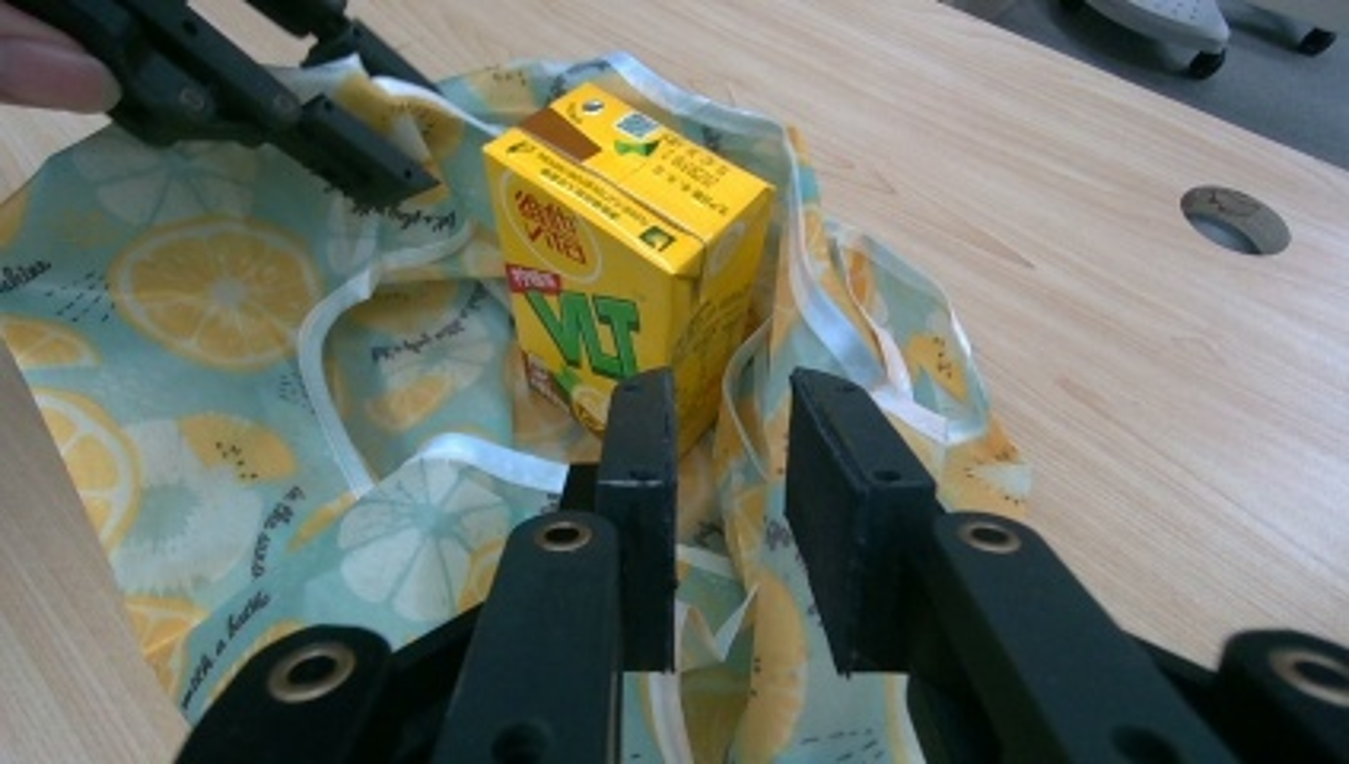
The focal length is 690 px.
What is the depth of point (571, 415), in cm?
24.2
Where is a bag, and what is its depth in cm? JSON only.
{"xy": [256, 329], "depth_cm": 22.0}
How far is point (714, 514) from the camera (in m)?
0.228
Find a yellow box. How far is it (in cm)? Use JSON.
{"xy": [631, 214], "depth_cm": 16.1}
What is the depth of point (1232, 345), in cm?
29.2
